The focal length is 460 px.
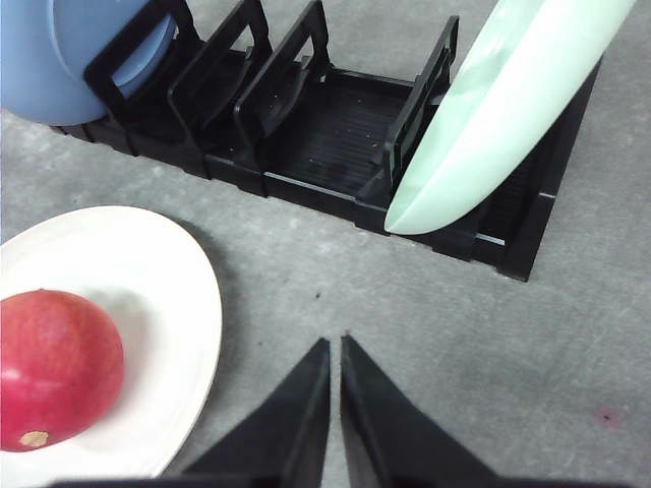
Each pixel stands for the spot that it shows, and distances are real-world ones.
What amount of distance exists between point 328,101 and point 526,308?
209 millimetres

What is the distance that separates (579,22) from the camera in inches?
5.09

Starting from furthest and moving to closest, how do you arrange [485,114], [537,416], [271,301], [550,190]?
[271,301]
[537,416]
[550,190]
[485,114]

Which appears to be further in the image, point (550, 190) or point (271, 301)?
point (271, 301)

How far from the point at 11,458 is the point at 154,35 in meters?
0.311

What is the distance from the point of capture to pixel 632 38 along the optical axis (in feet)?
1.109

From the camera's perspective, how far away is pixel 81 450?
259 millimetres

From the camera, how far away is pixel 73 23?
0.286 m

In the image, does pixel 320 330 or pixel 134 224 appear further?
pixel 134 224

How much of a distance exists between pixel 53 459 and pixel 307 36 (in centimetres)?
29.8

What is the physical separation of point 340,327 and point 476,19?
0.926ft

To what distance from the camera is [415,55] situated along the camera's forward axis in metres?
0.373

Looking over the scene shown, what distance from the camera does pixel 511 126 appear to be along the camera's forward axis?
146mm

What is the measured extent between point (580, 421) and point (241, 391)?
0.574 ft

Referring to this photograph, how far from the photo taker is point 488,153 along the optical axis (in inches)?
6.01

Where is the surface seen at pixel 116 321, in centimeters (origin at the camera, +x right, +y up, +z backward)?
(-14.2, -5.2, -30.1)

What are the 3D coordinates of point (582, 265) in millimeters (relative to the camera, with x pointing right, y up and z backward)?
(139, -13, -259)

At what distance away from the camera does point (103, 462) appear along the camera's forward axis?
252mm

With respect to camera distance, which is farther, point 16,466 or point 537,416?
point 16,466

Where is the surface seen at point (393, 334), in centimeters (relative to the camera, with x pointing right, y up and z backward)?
(3.3, -5.2, -26.0)

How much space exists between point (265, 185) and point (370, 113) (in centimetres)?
9.6

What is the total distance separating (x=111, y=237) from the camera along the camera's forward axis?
0.317 m

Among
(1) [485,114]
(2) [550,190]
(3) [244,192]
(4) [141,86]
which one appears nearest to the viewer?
(1) [485,114]
